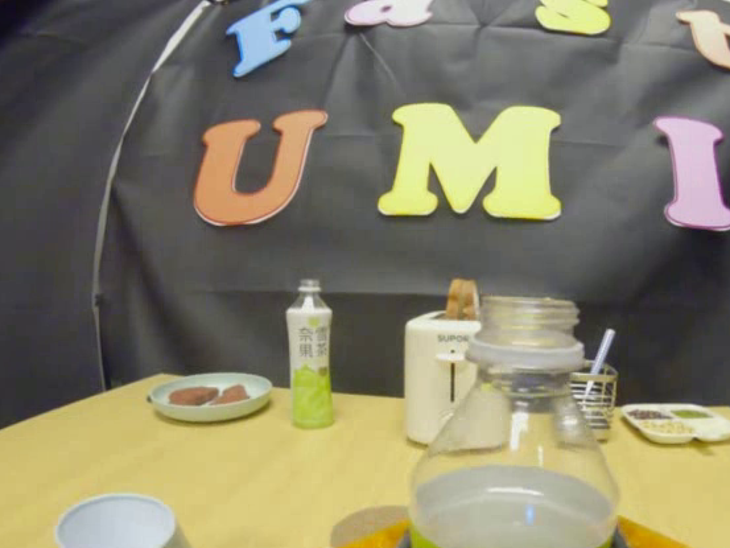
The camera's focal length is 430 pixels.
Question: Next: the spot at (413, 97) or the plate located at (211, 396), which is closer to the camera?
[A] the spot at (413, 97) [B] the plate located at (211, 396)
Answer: B

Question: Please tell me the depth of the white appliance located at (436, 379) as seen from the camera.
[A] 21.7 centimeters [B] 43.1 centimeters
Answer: B

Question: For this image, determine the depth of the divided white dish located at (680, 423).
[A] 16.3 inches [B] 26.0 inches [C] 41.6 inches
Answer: A

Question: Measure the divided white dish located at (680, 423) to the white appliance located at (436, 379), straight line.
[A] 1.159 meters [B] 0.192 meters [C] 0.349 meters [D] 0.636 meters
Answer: C

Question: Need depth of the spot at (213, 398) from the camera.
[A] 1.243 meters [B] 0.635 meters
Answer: B

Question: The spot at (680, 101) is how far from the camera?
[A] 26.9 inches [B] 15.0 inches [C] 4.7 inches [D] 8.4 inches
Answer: A

